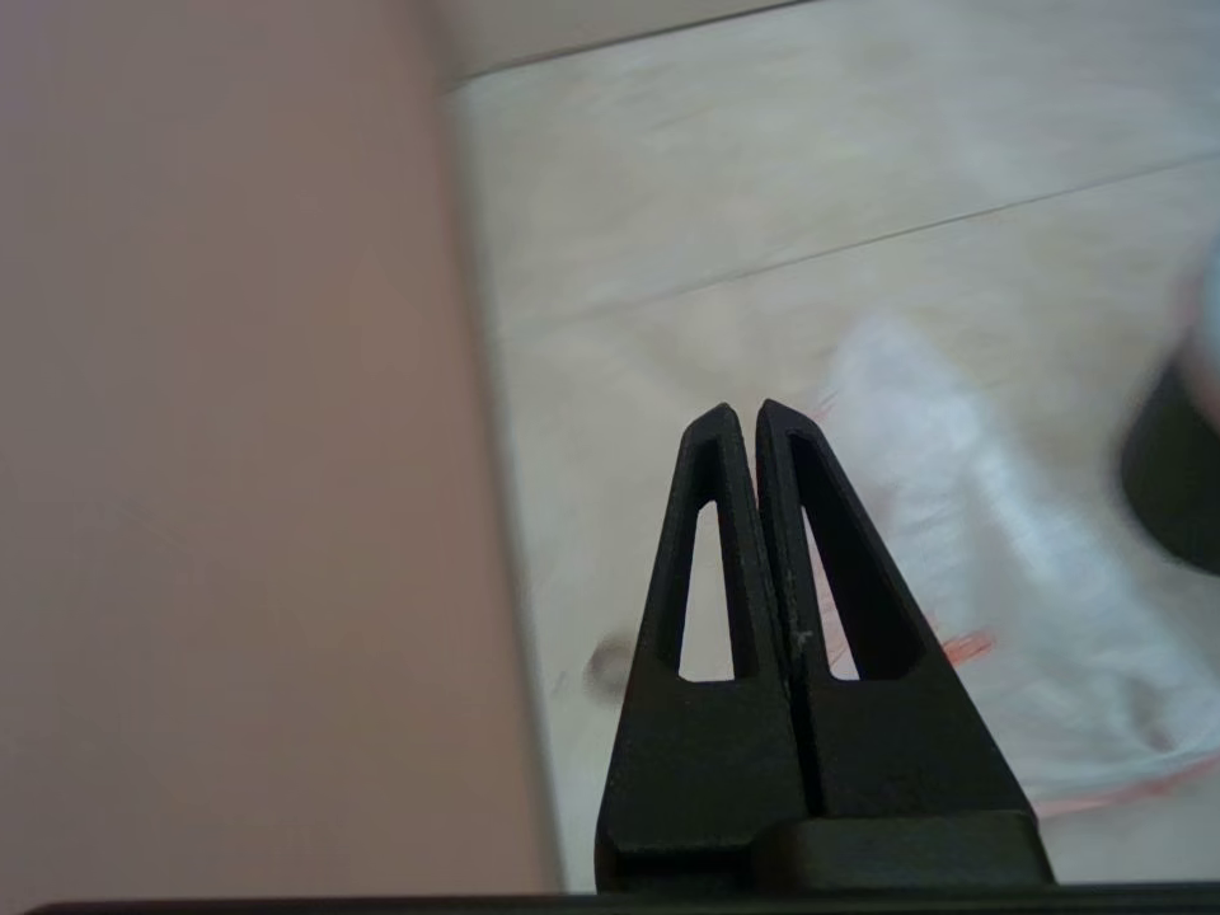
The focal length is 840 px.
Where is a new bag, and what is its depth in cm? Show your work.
Location: (1007, 597)
Opposite edges: (825, 389), (1169, 787)
Size in pixels = √((1169 − 825)² + (787 − 389)²) = 526 px
True size ≈ 40.4 cm
Depth = focal length × true size ÷ size in pixels = 840 × 40.4 ÷ 526 = 64.5 cm
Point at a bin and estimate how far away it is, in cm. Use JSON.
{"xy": [1210, 510], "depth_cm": 70.3}
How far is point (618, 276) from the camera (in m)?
1.033
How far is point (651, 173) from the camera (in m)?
1.092
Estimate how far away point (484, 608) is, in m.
0.746
